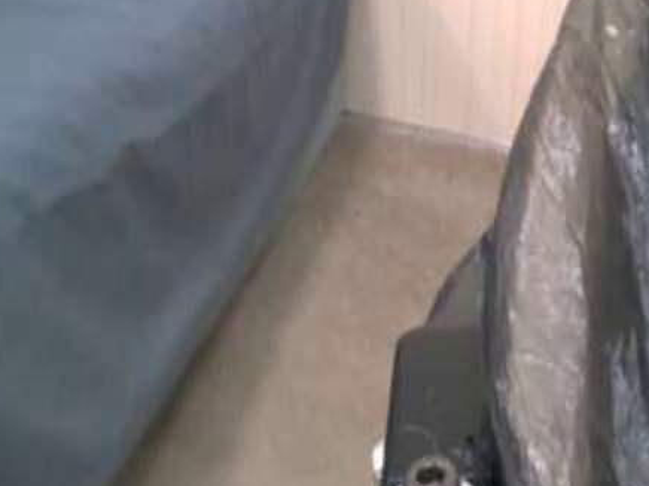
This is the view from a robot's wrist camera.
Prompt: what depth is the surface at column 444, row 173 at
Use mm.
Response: 1016

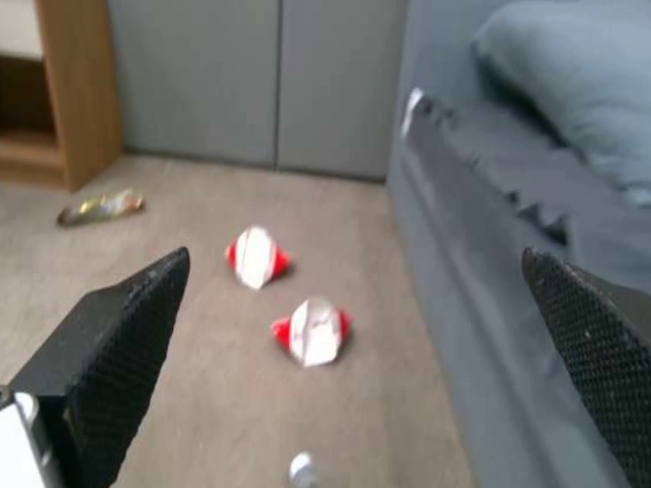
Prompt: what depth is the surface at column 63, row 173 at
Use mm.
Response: 1056

